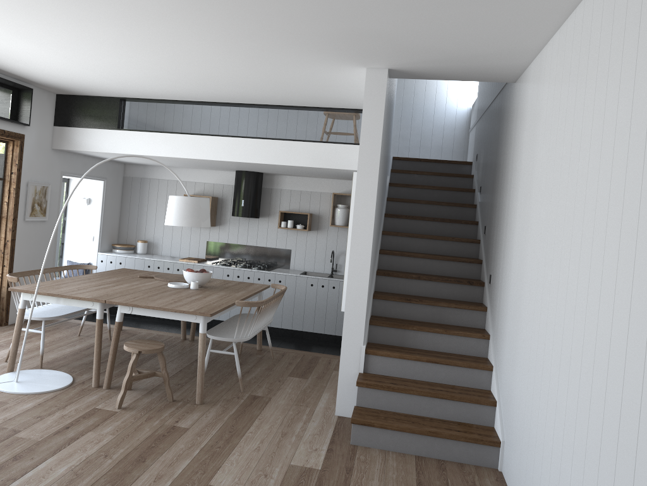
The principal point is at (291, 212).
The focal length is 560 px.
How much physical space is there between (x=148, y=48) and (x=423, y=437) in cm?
364

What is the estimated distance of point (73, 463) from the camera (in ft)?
11.1

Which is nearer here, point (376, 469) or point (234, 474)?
point (234, 474)

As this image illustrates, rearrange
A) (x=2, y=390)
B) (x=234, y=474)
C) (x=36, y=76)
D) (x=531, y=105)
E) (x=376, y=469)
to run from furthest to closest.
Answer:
(x=36, y=76) > (x=2, y=390) > (x=531, y=105) > (x=376, y=469) > (x=234, y=474)

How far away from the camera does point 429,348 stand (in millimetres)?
4712

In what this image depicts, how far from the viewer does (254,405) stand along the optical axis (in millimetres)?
4634

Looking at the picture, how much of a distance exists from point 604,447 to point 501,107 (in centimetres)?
373

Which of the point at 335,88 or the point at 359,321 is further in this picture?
the point at 335,88

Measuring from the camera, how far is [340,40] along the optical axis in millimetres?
3890

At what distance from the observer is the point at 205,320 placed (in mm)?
4597

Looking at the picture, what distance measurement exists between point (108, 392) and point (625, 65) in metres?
4.27

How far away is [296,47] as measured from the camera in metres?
4.15

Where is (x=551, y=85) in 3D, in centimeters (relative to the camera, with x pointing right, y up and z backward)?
(157, 77, -338)

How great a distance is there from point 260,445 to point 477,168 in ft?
13.8

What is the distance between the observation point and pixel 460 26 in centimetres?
343

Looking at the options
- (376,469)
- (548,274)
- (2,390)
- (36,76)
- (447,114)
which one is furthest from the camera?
(447,114)

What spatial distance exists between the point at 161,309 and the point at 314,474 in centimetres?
184

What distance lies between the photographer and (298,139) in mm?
6537

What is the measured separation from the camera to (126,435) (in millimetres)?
3841

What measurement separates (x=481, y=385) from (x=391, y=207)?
98.8 inches

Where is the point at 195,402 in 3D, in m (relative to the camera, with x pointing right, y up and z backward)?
(-0.78, -1.55, -4.59)

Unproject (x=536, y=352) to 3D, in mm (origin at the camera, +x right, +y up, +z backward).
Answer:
(1390, -785, -3156)

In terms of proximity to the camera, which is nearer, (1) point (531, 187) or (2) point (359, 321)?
(1) point (531, 187)
